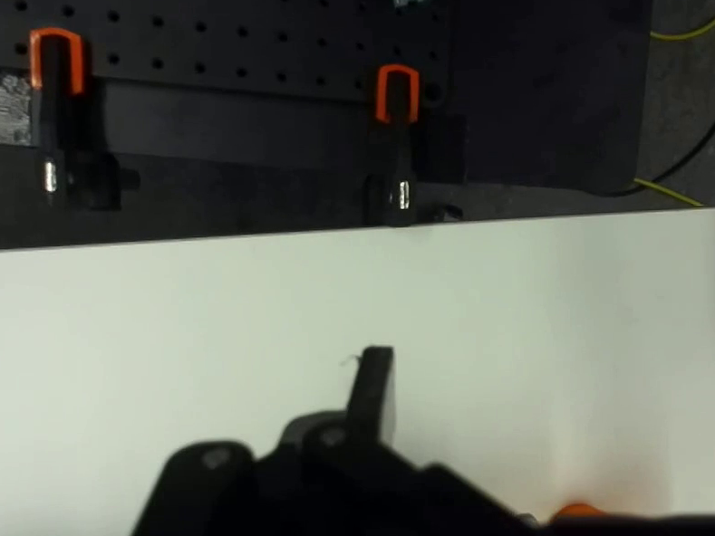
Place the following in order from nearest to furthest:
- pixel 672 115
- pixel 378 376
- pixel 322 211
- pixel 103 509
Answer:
1. pixel 378 376
2. pixel 103 509
3. pixel 322 211
4. pixel 672 115

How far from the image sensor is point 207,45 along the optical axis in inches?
17.65

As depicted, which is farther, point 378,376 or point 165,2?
point 165,2

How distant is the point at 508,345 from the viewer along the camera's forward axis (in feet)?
1.63

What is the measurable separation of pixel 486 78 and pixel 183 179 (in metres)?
0.77

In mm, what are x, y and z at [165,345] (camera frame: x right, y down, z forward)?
(-128, 53, 469)

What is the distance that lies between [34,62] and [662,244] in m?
0.45

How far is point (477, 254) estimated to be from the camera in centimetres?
48.5

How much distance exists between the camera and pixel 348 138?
472mm

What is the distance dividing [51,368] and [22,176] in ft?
2.50

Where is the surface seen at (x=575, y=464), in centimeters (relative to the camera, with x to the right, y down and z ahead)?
(17.5, 15.8, 51.3)

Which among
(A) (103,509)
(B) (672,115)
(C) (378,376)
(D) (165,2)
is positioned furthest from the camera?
(B) (672,115)

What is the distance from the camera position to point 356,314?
1.577 feet

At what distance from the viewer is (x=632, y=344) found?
1.664 ft

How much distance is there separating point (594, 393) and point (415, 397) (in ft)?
0.48

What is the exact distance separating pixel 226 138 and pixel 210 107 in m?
0.02

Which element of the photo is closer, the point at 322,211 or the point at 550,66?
the point at 550,66

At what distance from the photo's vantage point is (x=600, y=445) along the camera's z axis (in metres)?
0.51

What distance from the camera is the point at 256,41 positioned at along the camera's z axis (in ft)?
1.48

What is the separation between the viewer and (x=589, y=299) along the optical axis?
49.9 centimetres

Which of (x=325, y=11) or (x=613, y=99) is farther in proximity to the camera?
(x=613, y=99)

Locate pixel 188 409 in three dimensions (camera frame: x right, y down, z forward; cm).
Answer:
(-11.5, 9.8, 47.6)

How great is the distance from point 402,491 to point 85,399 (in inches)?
16.59
